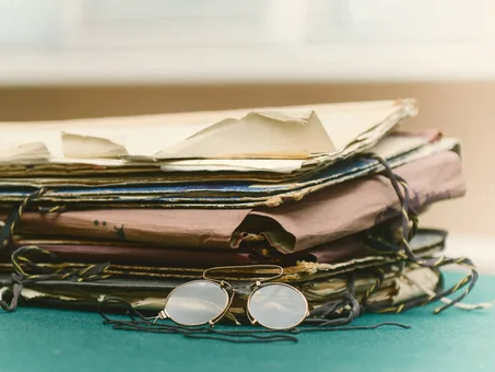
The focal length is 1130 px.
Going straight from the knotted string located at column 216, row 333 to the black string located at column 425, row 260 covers 0.186 m.
